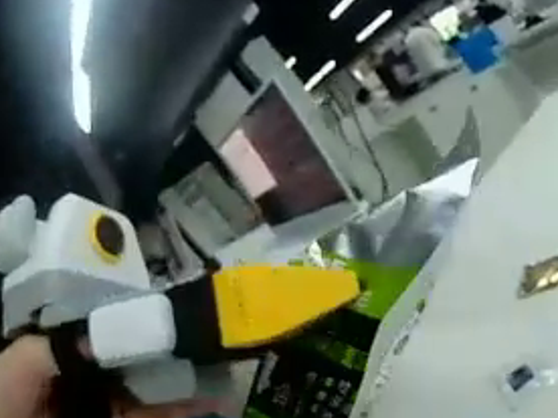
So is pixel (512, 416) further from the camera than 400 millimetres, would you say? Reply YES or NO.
NO
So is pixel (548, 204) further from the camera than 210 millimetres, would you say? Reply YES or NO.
YES
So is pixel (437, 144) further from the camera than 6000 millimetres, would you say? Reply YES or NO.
NO
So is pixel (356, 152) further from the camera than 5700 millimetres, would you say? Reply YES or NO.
NO
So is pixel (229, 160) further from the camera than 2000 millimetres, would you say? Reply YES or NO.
NO
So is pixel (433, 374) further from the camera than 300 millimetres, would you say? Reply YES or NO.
YES
